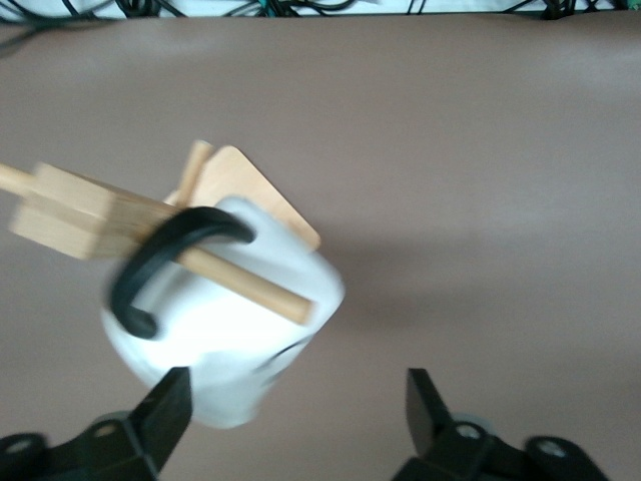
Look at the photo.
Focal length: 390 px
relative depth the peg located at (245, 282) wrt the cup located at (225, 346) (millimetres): -32
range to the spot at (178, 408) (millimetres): 139
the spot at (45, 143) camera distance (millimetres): 451
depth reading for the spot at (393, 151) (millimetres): 482
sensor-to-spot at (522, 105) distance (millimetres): 496
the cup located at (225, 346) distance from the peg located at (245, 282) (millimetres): 48
